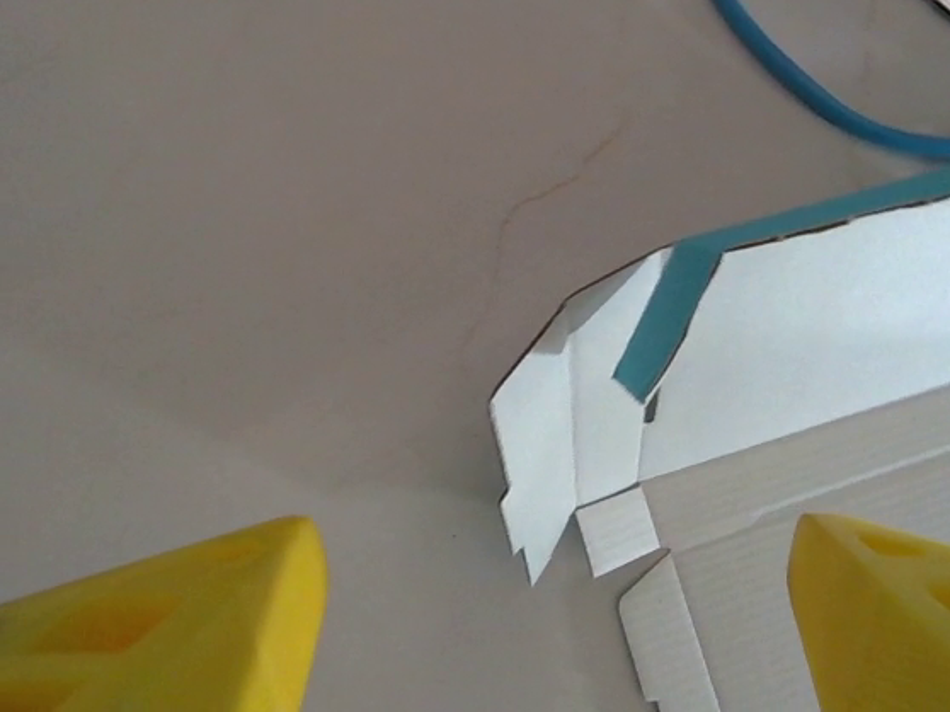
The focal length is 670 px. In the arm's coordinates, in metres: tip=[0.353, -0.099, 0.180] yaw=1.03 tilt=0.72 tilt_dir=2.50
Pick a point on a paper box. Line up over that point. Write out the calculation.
Paper box: pixel (947, 431)
Where the gripper would land: (523, 517)
Error right in the picture: about 0.174 m
Error up in the picture: about 0.027 m
Picture right, in the arm's axes = (cos(yaw), sin(yaw)) = (cos(1.03), sin(1.03)) = (0.515, 0.857)
Picture up, in the arm's axes = (-sin(yaw), cos(yaw)) = (-0.857, 0.515)
Move = error right * picture right + error up * picture up = 0.174 * (0.515, 0.857) + 0.027 * (-0.857, 0.515) = (0.066, 0.163) m
New position = tip + move = (0.353, -0.099) + (0.066, 0.163) = (0.419, 0.064) m
Distance to move = sqrt(0.066^2 + 0.163^2) = 0.176 m
Lined up before moving (within 0.02 m)? 0.176 >= 0.02, so no
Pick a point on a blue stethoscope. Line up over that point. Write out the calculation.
Blue stethoscope: pixel (773, 63)
Where the gripper would land: (523, 517)
Error right in the picture: about 0.114 m
Error up in the picture: about 0.191 m
Picture right, in the arm's axes = (cos(yaw), sin(yaw)) = (cos(1.03), sin(1.03)) = (0.515, 0.857)
Picture up, in the arm's axes = (-sin(yaw), cos(yaw)) = (-0.857, 0.515)
Move = error right * picture right + error up * picture up = 0.114 * (0.515, 0.857) + 0.191 * (-0.857, 0.515) = (-0.105, 0.196) m
New position = tip + move = (0.353, -0.099) + (-0.105, 0.196) = (0.248, 0.097) m
Distance to move = sqrt((-0.105)^2 + 0.196^2) = 0.222 m
Lined up before moving (within 0.02 m)? 0.222 >= 0.02, so no
